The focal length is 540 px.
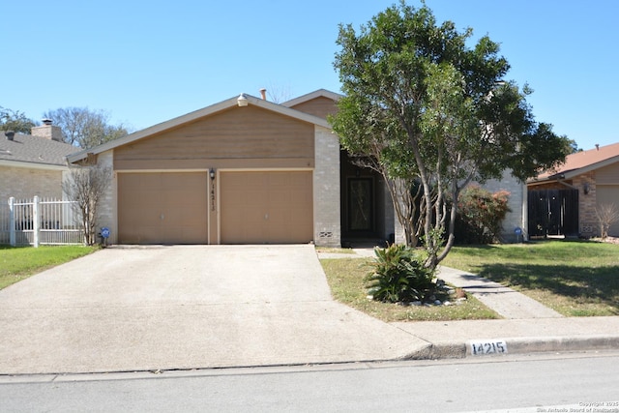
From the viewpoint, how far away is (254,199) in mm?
16297

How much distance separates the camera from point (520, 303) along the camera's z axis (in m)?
9.05

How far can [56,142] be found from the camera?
26484 mm

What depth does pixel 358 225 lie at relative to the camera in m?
20.6

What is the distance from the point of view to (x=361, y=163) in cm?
1488

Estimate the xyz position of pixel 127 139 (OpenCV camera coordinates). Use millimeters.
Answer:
(-5429, -1987, 16031)

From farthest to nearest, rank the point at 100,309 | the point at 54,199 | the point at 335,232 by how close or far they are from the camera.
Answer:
the point at 54,199
the point at 335,232
the point at 100,309

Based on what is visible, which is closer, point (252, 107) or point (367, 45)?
point (367, 45)

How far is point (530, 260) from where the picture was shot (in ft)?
44.9

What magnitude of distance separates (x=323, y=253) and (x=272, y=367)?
27.3 feet

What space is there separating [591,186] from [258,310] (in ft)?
52.5

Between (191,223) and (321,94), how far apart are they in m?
6.90

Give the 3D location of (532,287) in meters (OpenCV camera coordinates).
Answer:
(4.21, 1.53, 10.16)

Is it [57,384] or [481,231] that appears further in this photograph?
[481,231]

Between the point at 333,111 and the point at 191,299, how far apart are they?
38.7ft

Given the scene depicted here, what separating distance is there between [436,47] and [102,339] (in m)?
7.59

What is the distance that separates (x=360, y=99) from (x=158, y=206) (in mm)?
8406

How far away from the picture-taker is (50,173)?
74.6ft

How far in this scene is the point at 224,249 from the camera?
50.0 feet

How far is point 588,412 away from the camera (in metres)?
4.77

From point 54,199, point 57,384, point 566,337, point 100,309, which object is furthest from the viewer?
point 54,199

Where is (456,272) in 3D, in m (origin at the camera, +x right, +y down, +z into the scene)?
(3.26, 1.45, 11.89)
